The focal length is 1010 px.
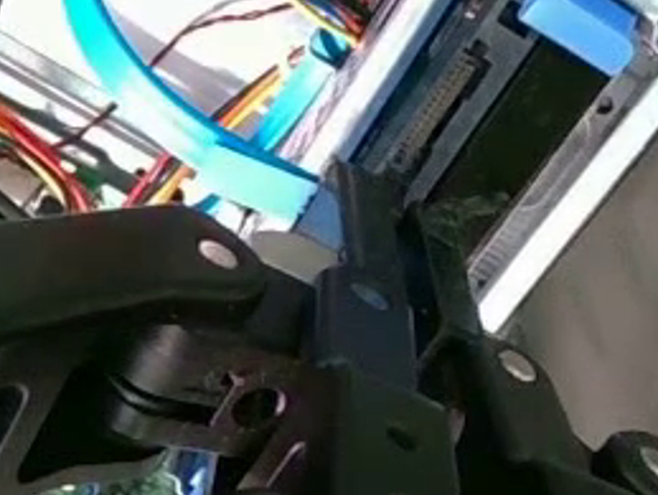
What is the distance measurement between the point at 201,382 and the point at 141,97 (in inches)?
2.33

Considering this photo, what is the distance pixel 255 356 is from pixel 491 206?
7.1 centimetres

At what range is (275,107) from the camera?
0.762 feet

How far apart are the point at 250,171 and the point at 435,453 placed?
7.1 centimetres

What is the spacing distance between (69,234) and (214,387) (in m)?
0.02

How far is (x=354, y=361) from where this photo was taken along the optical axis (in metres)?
0.10

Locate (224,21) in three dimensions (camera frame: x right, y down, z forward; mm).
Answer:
(-32, -69, 311)

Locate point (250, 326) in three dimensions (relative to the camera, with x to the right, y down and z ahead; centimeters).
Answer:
(-0.9, 0.9, 11.2)

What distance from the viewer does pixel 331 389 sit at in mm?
96

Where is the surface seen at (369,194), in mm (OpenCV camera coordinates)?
(6, -8, 150)

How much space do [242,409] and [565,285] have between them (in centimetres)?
21.9

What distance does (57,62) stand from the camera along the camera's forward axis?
0.32 meters

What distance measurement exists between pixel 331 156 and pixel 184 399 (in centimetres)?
7.1

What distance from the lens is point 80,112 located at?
325 millimetres

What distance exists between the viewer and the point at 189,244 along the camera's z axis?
0.359ft

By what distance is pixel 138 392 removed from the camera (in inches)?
4.21

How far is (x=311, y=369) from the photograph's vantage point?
105mm

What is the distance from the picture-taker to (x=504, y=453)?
10.7 centimetres
